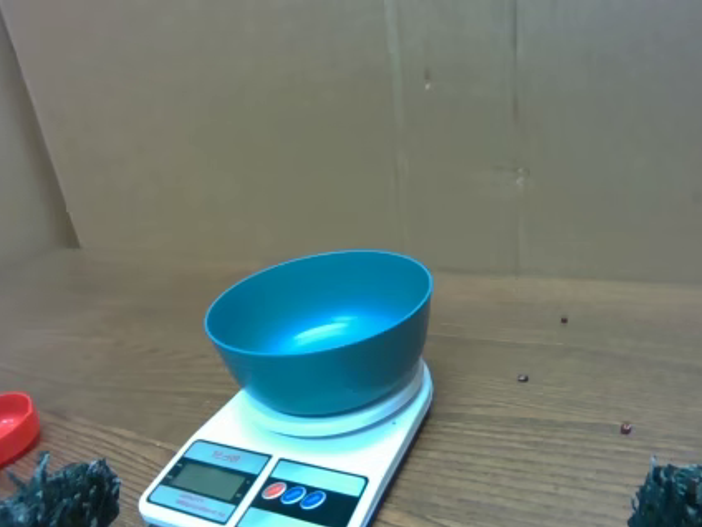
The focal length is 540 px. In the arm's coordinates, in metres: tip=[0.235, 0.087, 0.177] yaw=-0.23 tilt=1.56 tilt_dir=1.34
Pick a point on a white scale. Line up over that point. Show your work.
White scale: pixel (288, 473)
Where the gripper would land: below the picture
Gap right in the picture ≈ -0.081 m
Gap up in the picture ≈ 0.197 m
Picture right, in the arm's axes = (cos(yaw), sin(yaw)) = (cos(-0.23), sin(-0.23)) = (0.974, -0.228)
Picture up, in the arm's axes = (-sin(yaw), cos(yaw)) = (0.228, 0.974)
Move = gap right × picture right + gap up × picture up = -0.081 × (0.974, -0.228) + 0.197 × (0.228, 0.974) = (-0.034, 0.210) m
Goal = tip + move = (0.235, 0.087) + (-0.034, 0.210) = (0.201, 0.297) m
Distance to move = √((-0.034)² + 0.210²) = 0.213 m
Lined up to begin with (within 0.02 m)? 0.213 ≥ 0.02, so no
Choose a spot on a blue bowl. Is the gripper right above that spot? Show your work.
Blue bowl: pixel (322, 328)
Where the gripper would land: below the picture
Gap right in the picture ≈ -0.070 m
Gap up in the picture ≈ 0.343 m
Picture right, in the arm's axes = (cos(yaw), sin(yaw)) = (cos(-0.23), sin(-0.23)) = (0.974, -0.228)
Picture up, in the arm's axes = (-sin(yaw), cos(yaw)) = (0.228, 0.974)
Move = gap right × picture right + gap up × picture up = -0.070 × (0.974, -0.228) + 0.343 × (0.228, 0.974) = (0.010, 0.350) m
Goal = tip + move = (0.235, 0.087) + (0.010, 0.350) = (0.245, 0.437) m
Distance to move = √(0.010² + 0.350²) = 0.350 m
Lined up (within 0.02 m)? 0.350 ≥ 0.02, so no
